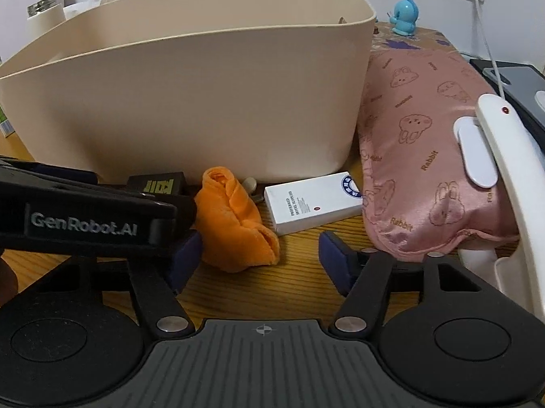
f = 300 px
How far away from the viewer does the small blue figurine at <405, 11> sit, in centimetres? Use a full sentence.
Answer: Along the camera's viewing axis, the small blue figurine at <405, 11> is 42.1 cm out.
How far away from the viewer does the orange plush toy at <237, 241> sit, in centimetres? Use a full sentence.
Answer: Along the camera's viewing axis, the orange plush toy at <237, 241> is 15.2 cm out.
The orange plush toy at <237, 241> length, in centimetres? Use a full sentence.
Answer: The actual length of the orange plush toy at <237, 241> is close to 5.8 cm.
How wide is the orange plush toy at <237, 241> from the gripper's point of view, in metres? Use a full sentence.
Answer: To grasp the orange plush toy at <237, 241>, the gripper must open about 0.035 m.
